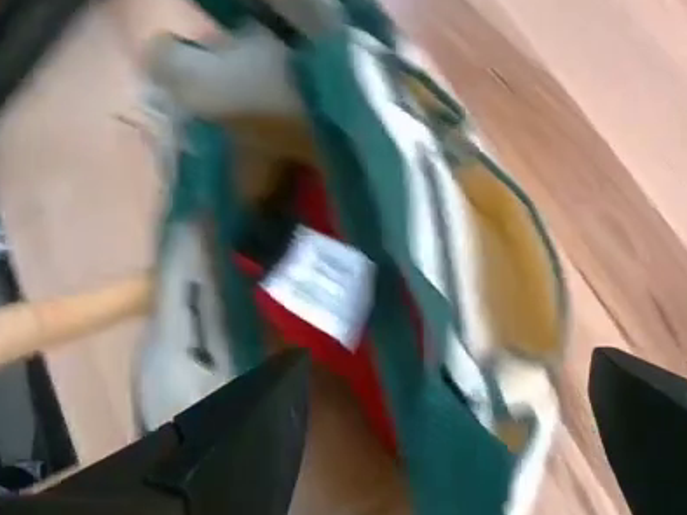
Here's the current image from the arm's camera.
Give the horizontal offset in the image from the fingertips to the bag @ x=354, y=245. Use inches. Round it. left 1 in
Tell me the sideways offset of the wooden handle @ x=2, y=334 relative to the end effector. Use inches. Round it. left 5 in
In gripper-forward terms, how far away is the bag @ x=354, y=245 from the tips? Use inches. Round it. approx. 2 in
With 4 in more along my pointing direction, would I still be short of the wooden handle @ x=2, y=334? nope
